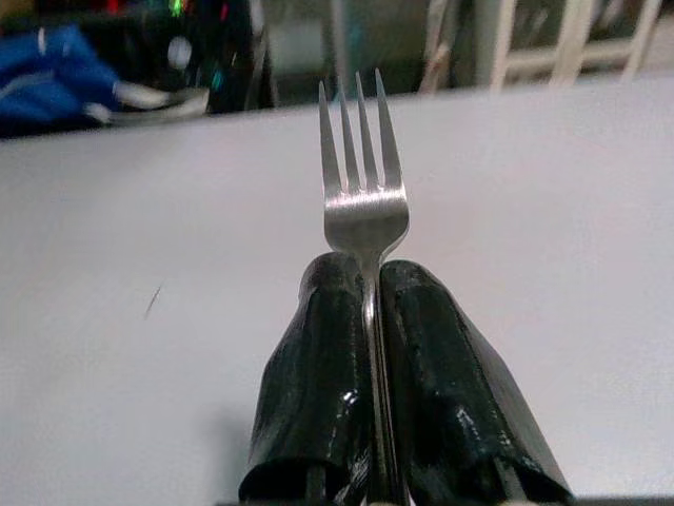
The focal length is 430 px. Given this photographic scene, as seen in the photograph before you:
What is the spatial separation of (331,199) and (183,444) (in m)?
0.145

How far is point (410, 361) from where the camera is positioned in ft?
0.216

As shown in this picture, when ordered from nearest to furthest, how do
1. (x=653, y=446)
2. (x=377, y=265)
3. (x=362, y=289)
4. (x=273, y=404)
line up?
(x=273, y=404) < (x=362, y=289) < (x=377, y=265) < (x=653, y=446)

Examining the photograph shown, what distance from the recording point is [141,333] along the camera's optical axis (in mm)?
266

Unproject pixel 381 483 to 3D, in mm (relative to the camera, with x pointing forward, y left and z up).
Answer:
(67, -7, -36)

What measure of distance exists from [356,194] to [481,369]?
0.070m

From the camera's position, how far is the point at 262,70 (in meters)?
1.092

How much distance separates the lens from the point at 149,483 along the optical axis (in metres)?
0.182

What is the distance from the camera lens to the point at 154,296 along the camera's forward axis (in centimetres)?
29.7

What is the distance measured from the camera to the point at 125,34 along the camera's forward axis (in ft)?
2.968

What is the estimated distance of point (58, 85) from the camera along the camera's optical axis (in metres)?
0.696

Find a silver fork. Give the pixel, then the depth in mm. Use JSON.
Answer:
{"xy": [365, 216], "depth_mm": 121}

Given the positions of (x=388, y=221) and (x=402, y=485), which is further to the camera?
(x=388, y=221)

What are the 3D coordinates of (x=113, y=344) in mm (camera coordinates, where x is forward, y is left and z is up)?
(259, 136, -57)

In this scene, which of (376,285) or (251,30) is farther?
(251,30)

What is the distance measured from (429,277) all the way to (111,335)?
0.245 m

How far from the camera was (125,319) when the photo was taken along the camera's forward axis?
0.912 feet

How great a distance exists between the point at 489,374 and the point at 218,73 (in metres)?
0.991
